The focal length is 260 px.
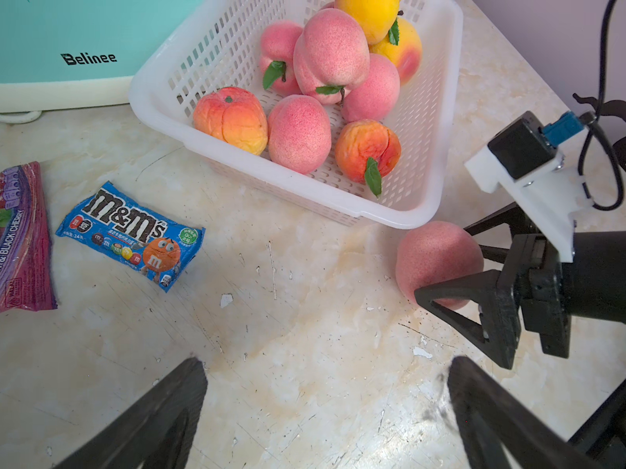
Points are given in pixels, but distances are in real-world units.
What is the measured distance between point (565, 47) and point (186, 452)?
2.650 feet

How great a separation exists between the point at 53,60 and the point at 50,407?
11.13 inches

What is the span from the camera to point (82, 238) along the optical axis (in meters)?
0.247

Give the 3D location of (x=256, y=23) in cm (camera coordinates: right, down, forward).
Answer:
(-6.8, -24.1, 31.5)

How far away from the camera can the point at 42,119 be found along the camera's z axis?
291mm

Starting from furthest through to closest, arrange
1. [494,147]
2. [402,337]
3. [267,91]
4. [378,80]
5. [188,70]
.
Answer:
[267,91] > [378,80] > [402,337] > [188,70] > [494,147]

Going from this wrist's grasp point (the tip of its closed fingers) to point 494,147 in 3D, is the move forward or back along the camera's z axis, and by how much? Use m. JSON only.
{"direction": "forward", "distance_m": 0.075}

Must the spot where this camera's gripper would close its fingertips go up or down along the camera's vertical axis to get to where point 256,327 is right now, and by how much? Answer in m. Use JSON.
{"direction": "down", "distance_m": 0.035}

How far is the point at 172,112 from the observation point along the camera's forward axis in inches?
9.05

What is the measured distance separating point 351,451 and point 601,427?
27.0cm

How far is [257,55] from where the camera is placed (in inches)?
13.00

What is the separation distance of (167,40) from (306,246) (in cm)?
21.4

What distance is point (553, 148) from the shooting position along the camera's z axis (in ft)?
0.521

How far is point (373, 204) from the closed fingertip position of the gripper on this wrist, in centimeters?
13.1

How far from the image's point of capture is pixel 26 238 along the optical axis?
23.2 centimetres

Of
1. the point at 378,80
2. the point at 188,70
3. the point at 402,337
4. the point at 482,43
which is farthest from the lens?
the point at 482,43

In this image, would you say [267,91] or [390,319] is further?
[267,91]

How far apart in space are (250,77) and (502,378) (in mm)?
436

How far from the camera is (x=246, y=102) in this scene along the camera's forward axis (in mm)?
240

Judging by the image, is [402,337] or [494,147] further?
[402,337]

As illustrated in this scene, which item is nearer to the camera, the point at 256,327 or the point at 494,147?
the point at 494,147

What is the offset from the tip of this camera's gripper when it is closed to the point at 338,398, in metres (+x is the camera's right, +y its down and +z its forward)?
(0.020, 0.093, 0.148)

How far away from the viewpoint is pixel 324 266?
286 millimetres

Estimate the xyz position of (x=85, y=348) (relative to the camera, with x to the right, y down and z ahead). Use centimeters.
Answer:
(-18.8, 8.8, 22.9)

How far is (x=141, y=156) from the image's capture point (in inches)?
11.63

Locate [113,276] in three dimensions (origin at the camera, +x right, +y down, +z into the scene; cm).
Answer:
(-18.3, 3.5, 25.0)

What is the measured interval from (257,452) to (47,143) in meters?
0.352
